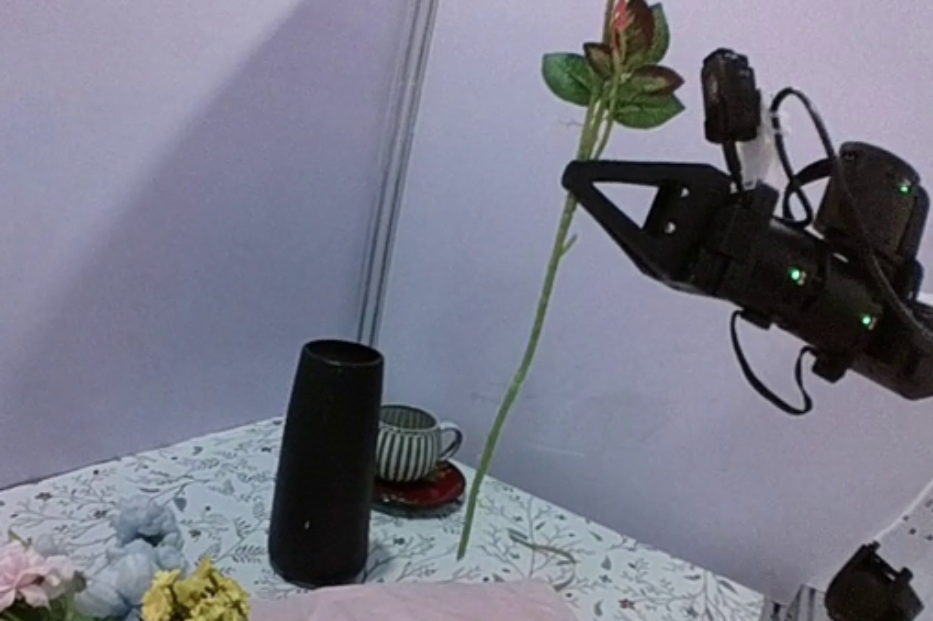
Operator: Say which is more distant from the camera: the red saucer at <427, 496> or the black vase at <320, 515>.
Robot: the red saucer
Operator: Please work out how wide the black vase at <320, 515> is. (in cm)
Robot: 8.3 cm
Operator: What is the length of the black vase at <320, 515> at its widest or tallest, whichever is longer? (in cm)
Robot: 22.1 cm
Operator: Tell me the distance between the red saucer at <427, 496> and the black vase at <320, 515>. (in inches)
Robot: 8.8 in
